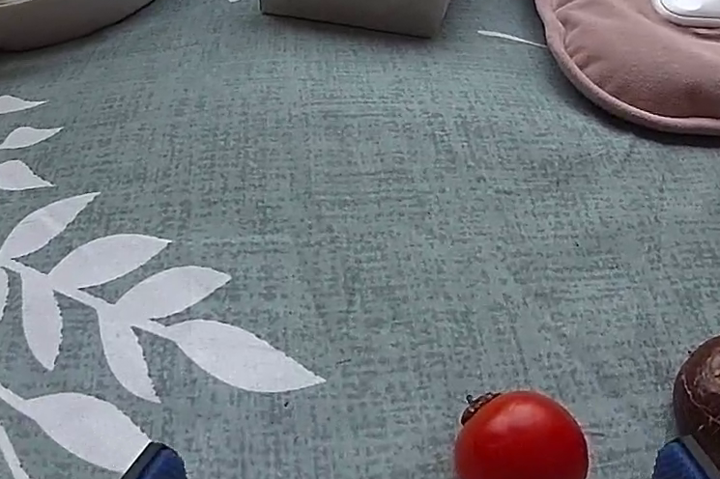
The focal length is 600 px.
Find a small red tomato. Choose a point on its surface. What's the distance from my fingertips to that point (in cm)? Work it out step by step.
Where the fingertips would meet: pixel (418, 432), depth ≈ 13.1 cm
Small red tomato: pixel (519, 457), depth ≈ 11.6 cm
Forward = object depth − fingertip depth = 11.6 − 13.1 = -1.5 cm
Right of the fingertips ≈ 2.1 cm
Down from the fingertips ≈ 0.2 cm
Straight-line distance = √(forward² + right² + down²) = √((-1.5)² + 2.1² + 0.2²) = 2.6 cm
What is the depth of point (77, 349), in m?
0.14
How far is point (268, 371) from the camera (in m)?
0.14
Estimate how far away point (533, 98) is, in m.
0.23
